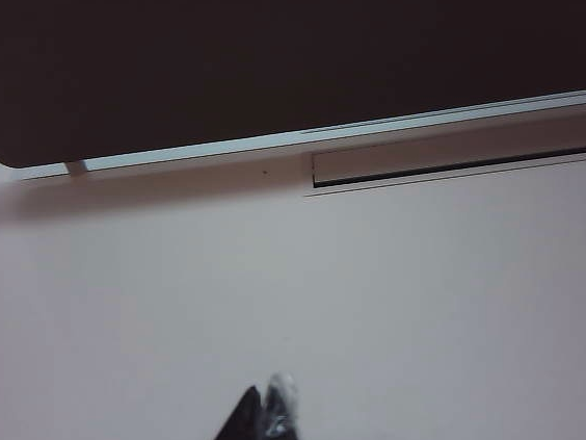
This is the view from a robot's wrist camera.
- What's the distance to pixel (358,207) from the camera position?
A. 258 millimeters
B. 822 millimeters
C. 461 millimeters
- C. 461 millimeters
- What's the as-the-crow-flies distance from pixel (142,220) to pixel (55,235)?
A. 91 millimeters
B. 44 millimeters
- A. 91 millimeters
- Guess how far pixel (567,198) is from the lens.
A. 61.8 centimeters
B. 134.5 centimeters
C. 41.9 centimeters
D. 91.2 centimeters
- C. 41.9 centimeters
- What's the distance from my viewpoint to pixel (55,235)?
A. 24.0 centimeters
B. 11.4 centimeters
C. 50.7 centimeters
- C. 50.7 centimeters
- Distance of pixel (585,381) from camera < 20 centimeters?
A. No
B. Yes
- A. No
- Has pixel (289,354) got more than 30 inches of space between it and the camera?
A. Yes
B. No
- B. No
